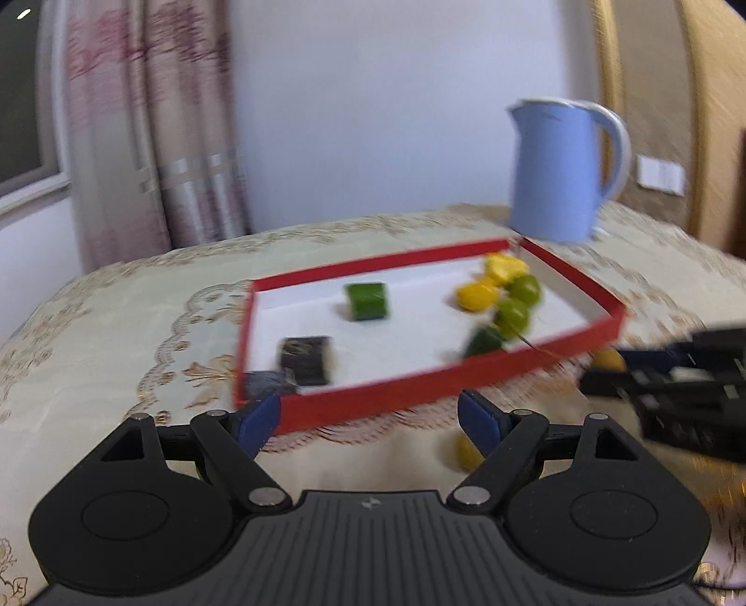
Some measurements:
Operator: If this image were mirrored top-to-bottom, would the green chunk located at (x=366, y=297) then be to the right or left of the yellow fruit located at (x=478, y=295)?
Robot: left
Operator: Of the green chunk or the yellow fruit located at (x=478, y=295), which would a right-moving sweep hit last?
Robot: the yellow fruit
